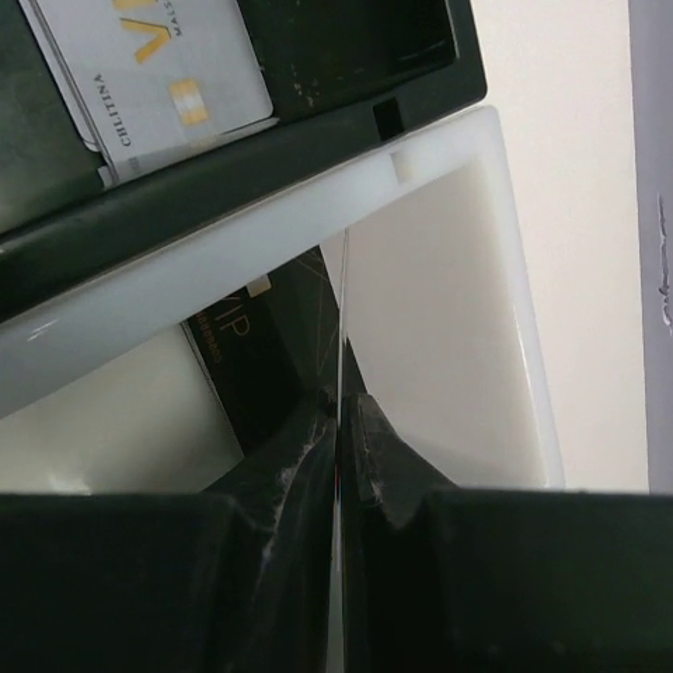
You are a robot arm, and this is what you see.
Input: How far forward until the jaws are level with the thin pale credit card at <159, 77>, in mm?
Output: 66
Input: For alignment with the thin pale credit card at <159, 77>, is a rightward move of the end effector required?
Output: No.
